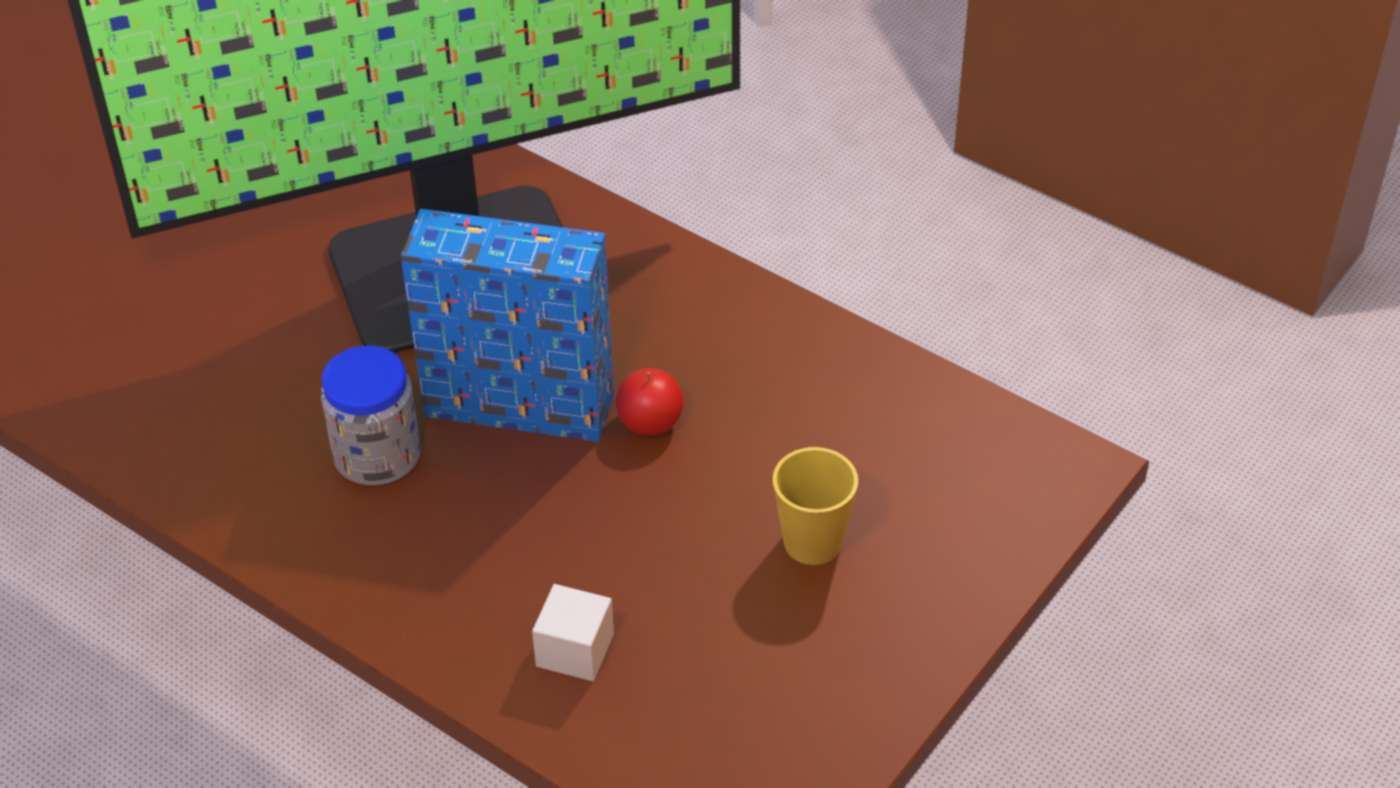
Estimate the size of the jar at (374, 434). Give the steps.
True size ≈ 12.1 cm
Edge pixels: (357, 347), (384, 483)
Size in the image = √((384 - 357)² + (483 - 347)²) = 139 px
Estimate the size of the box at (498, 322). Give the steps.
True size ≈ 17.3 cm
Edge pixels: (409, 311), (610, 338)
Size in the image = √((610 - 409)² + (338 - 311)²) = 203 px
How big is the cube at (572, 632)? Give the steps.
True size ≈ 6.8 cm
Edge pixels: (562, 672), (583, 591)
Size in the image = √((583 - 562)² + (672 - 591)²) = 84 px
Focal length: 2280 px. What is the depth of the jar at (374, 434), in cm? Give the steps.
Distance = focal length · true size / size in the image = 2280 · 12.1 / 139 = 198.5 cm
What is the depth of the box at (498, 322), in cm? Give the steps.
Distance = focal length · true size / size in the image = 2280 · 17.3 / 203 = 194.3 cm
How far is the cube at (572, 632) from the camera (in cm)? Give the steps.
Distance = focal length · true size / size in the image = 2280 · 6.8 / 84 = 184.6 cm
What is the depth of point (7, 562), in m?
2.838
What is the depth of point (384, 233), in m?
2.195
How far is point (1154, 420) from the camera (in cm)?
297.7
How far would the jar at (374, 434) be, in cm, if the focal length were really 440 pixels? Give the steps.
Distance = focal length · true size / size in the image = 440 · 12.1 / 139 = 38.3 cm
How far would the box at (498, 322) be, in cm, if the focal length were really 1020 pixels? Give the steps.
Distance = focal length · true size / size in the image = 1020 · 17.3 / 203 = 86.9 cm
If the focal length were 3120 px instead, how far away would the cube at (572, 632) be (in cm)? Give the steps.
Distance = focal length · true size / size in the image = 3120 · 6.8 / 84 = 252.6 cm
